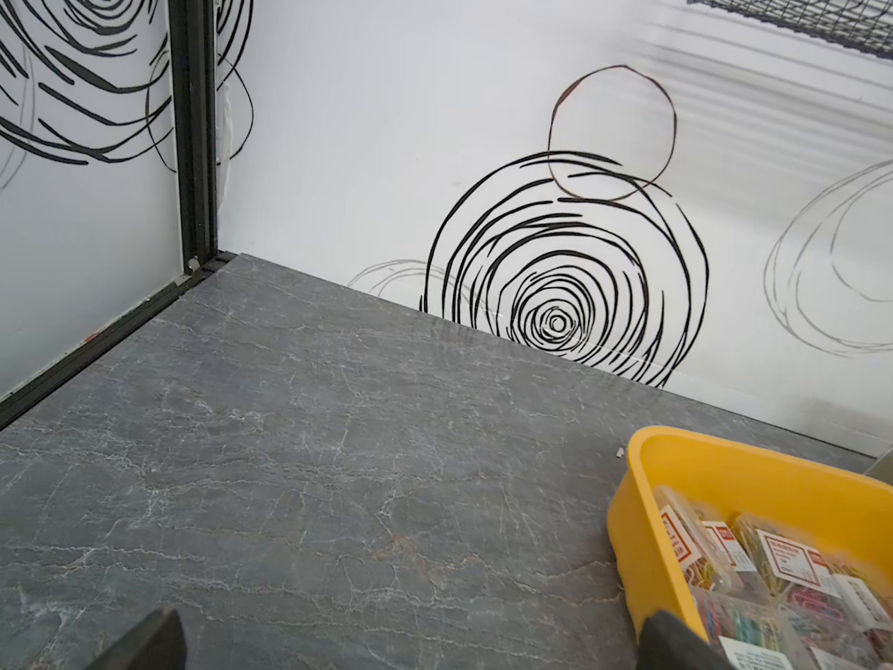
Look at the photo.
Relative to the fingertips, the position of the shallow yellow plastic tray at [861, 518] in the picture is higher.
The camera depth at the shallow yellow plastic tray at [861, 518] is 0.352 meters.
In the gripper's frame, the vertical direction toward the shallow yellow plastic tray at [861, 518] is down.
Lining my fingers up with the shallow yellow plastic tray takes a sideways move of 0.335 meters right.
